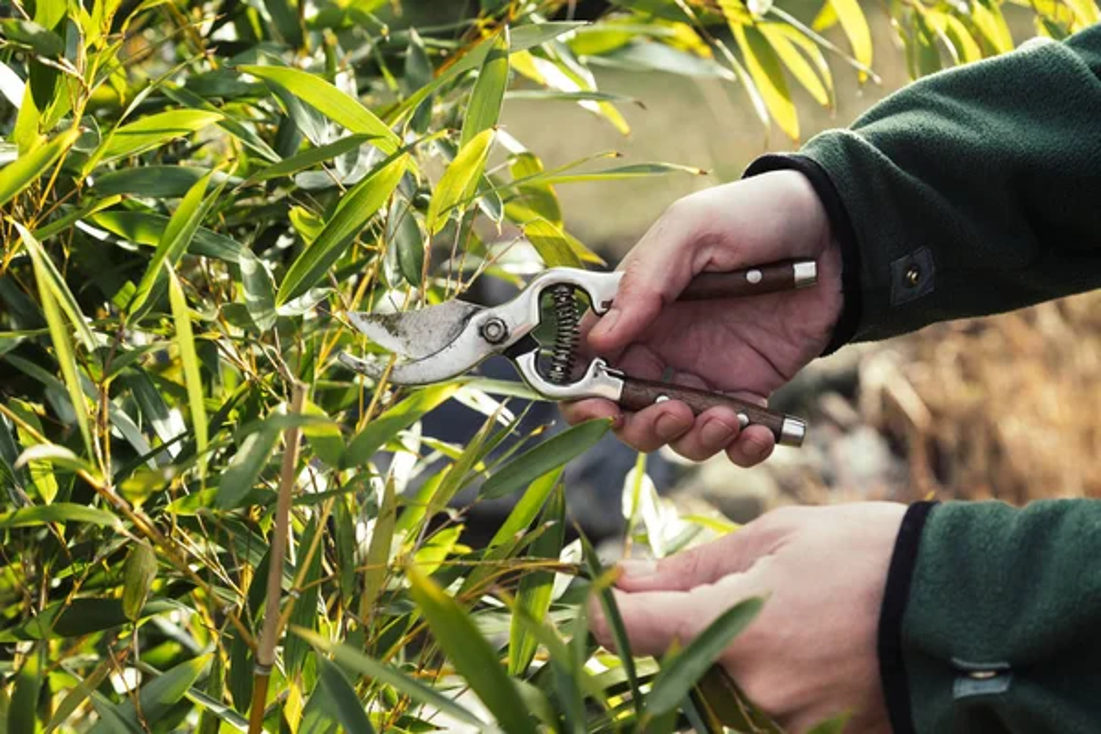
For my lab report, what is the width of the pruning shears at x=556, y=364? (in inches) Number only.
2.2
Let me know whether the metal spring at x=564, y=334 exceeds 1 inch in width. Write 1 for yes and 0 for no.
0
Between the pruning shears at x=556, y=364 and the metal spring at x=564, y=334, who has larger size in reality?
pruning shears
